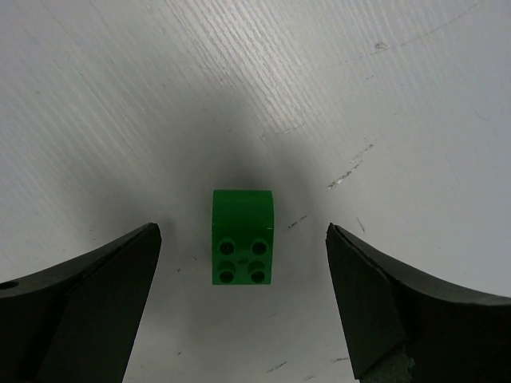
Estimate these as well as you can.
What's the distance from the claw tips to the lone green lego at pixel (243, 237), in m? Tell me briefly. That's about 0.009 meters.
